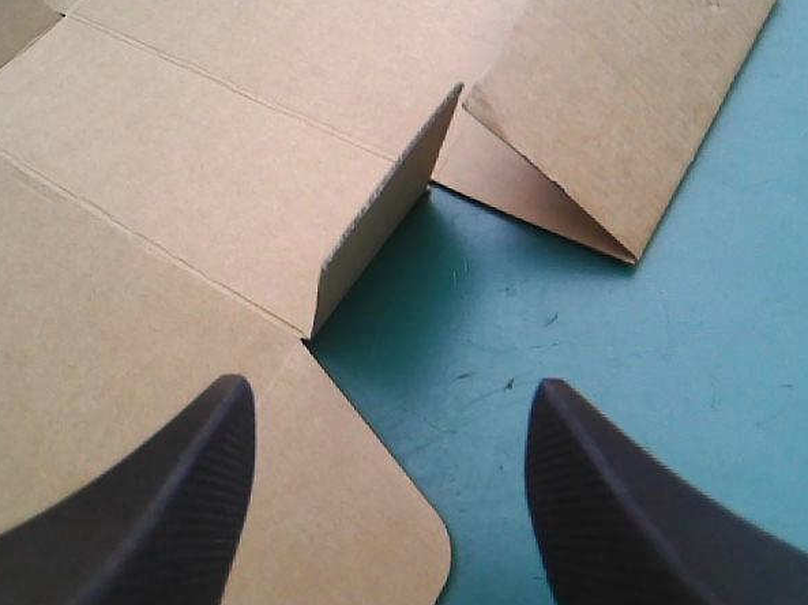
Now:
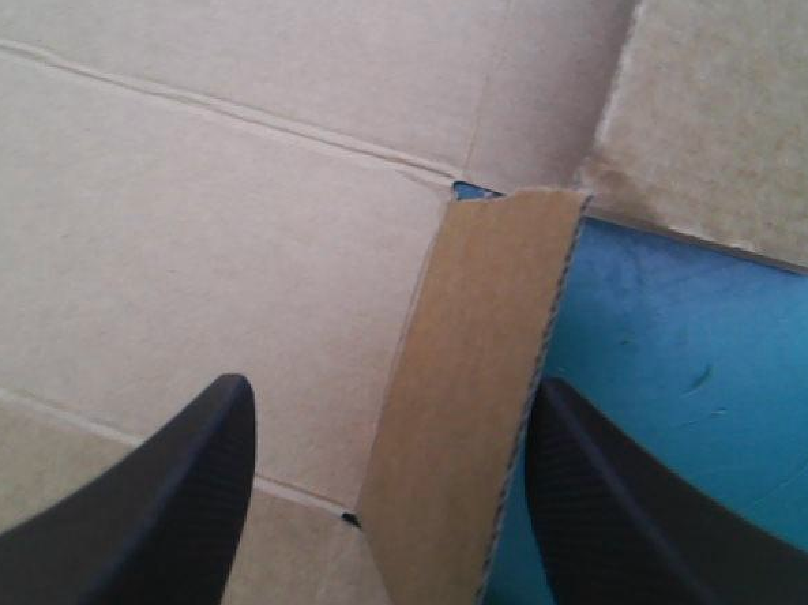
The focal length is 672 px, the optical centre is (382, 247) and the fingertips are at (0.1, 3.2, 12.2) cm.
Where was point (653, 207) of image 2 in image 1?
[503, 129]
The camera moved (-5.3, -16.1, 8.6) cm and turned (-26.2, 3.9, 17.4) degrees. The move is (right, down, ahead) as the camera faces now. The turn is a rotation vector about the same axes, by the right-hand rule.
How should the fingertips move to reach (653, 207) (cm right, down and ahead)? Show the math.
Match in image 1: (503, 129)
Lens distortion: small
Without the rotation = (503, 129) rotated by (26.2, -3.9, -17.4) degrees = (375, -270)
Parallax in y = -270 − 207 = -477 px
Pixels from centre = -270 − 247 = -517 px
Depth = (focal length × move down − pixels from centre × move ahead) / parallax = (672 × (-16.1) − (-517) × 8.6) / (-477) = (-10819.2 − (-4446.2)) / (-477) = -6373 / (-477) = 13.4 cm
Right of the camera = (x − centre x) × depth / focal length = (653 − 382) × 13.4 / 672 = 5.4 cm
Down from the camera = (y − centre y) × depth / focal length = (207 − 247) × 13.4 / 672 = -0.8 cm
From the fingertips = (right, down, depth) − fingertips = (5.4, -0.8, 13.4) − (0.1, 3.2, 12.2) = (5.3, -4.0, 1.2) cm
Would the fingertips close on that exact spot? no
